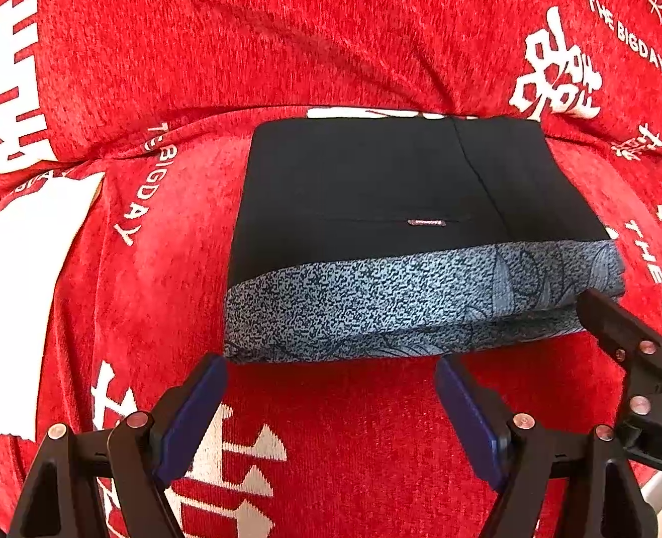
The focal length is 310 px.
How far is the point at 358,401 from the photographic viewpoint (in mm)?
171

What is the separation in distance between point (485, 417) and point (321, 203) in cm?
14.4

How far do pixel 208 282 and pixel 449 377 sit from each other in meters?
0.18

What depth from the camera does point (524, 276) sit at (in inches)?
5.87

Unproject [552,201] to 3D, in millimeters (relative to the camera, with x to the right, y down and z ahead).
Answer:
(160, -49, 178)

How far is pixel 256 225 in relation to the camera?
17.7 cm

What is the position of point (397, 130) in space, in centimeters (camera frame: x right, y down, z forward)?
(5.3, -11.0, 22.6)

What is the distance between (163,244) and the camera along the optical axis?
0.25 metres

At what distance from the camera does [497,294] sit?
14.5 centimetres

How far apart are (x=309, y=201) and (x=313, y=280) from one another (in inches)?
2.32

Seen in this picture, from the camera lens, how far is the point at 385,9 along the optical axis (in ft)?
0.77

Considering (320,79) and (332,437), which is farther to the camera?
(320,79)

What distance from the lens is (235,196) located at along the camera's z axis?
10.87 inches

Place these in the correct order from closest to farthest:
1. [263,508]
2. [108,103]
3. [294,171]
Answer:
[263,508] → [294,171] → [108,103]

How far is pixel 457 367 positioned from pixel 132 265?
27.4 centimetres

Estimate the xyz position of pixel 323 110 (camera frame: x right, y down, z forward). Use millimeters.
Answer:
(-8, -182, 325)

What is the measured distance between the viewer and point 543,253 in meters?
0.15

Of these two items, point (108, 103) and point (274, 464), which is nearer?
point (274, 464)

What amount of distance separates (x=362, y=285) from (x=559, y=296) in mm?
120

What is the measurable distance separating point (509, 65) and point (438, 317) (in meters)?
0.36

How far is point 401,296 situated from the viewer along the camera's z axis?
142mm

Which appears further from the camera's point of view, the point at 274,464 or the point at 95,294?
the point at 95,294

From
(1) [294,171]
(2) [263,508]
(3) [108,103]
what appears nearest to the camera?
(2) [263,508]
